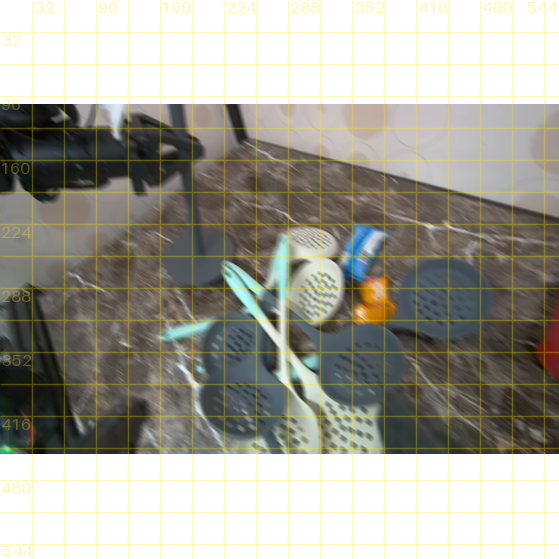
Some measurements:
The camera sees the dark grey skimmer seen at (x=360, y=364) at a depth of 31.4 centimeters.
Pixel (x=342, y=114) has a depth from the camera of 57.3 centimeters.
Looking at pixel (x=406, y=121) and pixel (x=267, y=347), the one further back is pixel (x=406, y=121).
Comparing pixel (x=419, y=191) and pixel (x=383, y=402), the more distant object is pixel (x=419, y=191).
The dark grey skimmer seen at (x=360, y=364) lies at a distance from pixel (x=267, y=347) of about 12.5 centimeters.
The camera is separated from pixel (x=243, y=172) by 67.9 centimeters.
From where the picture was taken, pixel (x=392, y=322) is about 36.5 centimeters away.
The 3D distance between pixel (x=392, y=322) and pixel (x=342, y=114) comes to 46.2 centimeters.
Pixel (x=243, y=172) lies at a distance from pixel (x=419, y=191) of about 43.2 centimeters.
